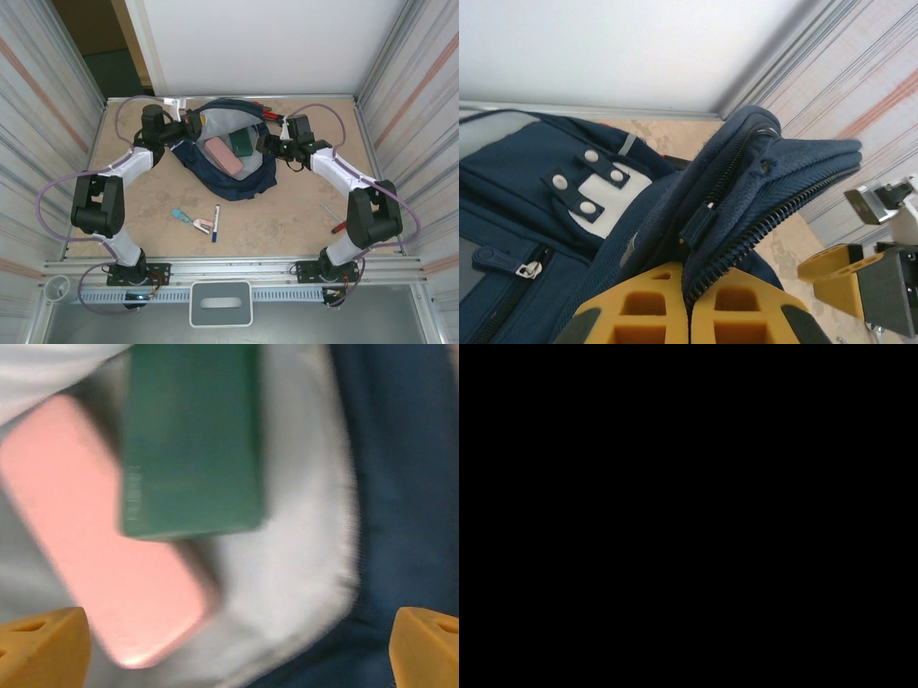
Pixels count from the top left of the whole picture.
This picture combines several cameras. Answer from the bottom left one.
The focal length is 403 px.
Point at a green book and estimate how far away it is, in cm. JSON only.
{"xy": [193, 434], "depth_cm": 19.4}
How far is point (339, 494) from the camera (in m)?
0.198
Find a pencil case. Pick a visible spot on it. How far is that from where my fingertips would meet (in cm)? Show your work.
Where the fingertips would meet: at (246, 635), depth ≈ 9.4 cm
Pencil case: at (96, 557), depth ≈ 22.4 cm
Ahead = object depth - fingertip depth = 22.4 - 9.4 = 13.0 cm
Right of the fingertips ≈ -8.3 cm
Down from the fingertips ≈ 0.6 cm
Total distance = sqrt(ahead^2 + right^2 + down^2) = sqrt(13.0^2 + (-8.3)^2 + 0.6^2) = 15.4 cm
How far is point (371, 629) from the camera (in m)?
0.191
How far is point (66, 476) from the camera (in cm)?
23.3
